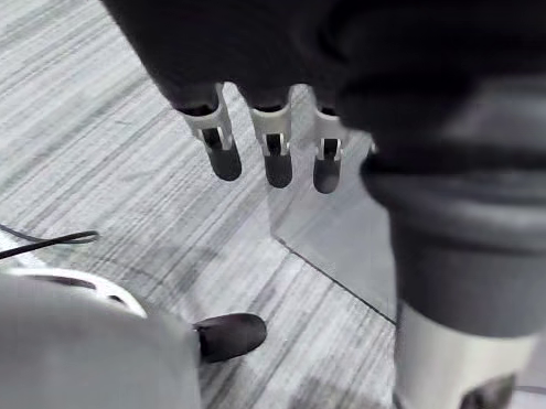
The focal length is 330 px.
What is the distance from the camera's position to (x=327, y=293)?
1.942 ft

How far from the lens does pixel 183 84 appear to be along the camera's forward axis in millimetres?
73

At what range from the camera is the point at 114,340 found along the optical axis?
0.523ft

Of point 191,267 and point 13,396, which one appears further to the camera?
point 191,267

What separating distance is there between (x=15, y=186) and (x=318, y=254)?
1.567 ft

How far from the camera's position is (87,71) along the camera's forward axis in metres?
0.64

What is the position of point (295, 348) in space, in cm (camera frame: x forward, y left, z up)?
(54.5, -3.7, -24.8)

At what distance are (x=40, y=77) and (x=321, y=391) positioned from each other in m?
0.71

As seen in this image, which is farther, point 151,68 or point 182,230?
point 182,230

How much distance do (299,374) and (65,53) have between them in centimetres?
68.4

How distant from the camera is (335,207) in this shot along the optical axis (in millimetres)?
441

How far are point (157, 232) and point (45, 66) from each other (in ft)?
1.12

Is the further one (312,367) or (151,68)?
(312,367)

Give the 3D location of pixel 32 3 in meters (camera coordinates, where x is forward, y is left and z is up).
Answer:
(0.665, 0.420, 0.350)

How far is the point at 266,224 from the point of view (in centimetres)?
61.4

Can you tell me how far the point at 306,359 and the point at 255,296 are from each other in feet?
0.46

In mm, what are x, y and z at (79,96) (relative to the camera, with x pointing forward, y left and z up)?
(621, 323, 179)

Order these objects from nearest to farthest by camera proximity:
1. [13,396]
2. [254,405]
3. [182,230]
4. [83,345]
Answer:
[13,396], [83,345], [254,405], [182,230]

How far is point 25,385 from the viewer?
112 mm

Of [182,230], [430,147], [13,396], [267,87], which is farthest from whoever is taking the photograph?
[182,230]

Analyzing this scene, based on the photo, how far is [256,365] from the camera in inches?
20.59

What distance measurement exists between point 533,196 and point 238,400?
0.56m

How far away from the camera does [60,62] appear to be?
0.64 metres
